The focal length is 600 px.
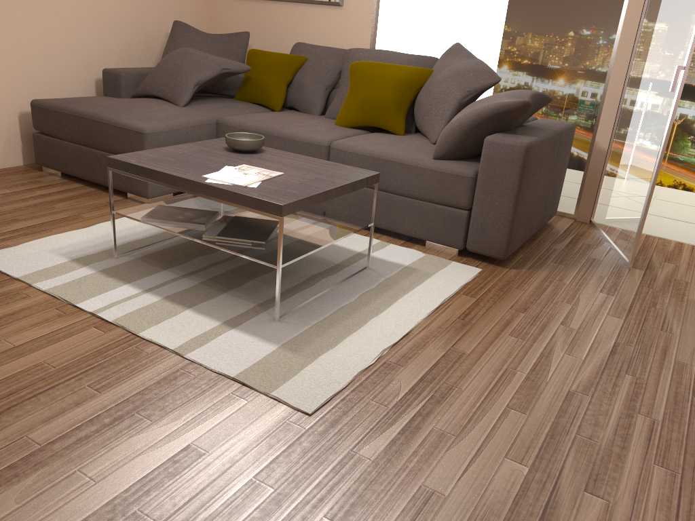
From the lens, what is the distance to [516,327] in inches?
114

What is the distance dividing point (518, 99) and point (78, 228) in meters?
2.73

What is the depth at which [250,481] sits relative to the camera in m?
1.80

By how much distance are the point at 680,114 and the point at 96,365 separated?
8.06 metres

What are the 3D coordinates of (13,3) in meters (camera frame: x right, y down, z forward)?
(-2.45, -1.89, 4.42)

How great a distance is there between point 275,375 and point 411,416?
54 centimetres

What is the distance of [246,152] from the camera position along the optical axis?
3.37 m

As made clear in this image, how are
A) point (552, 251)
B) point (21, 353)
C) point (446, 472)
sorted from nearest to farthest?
point (446, 472) → point (21, 353) → point (552, 251)

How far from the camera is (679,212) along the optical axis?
5.17m

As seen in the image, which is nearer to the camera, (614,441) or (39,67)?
(614,441)

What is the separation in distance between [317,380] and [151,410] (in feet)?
2.00

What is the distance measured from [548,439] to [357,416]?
67 cm

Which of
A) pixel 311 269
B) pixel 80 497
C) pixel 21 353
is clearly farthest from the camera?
pixel 311 269

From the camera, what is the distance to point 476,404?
7.45ft

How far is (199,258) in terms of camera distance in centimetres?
332

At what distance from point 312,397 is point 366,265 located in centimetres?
131

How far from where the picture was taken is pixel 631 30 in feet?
13.6

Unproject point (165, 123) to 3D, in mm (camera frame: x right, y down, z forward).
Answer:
(-1234, -926, 4077)

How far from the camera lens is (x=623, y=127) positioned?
166 inches

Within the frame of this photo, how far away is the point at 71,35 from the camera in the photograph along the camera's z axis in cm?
486

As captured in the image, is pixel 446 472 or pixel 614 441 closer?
pixel 446 472

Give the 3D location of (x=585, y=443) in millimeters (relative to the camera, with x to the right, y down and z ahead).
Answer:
(834, 641, 2109)

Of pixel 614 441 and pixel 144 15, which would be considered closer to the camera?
pixel 614 441
